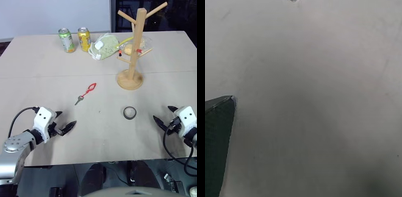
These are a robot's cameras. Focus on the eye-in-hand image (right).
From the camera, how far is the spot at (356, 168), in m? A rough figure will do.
0.09
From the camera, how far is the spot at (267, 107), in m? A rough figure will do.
0.10
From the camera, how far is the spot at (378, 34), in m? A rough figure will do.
0.12
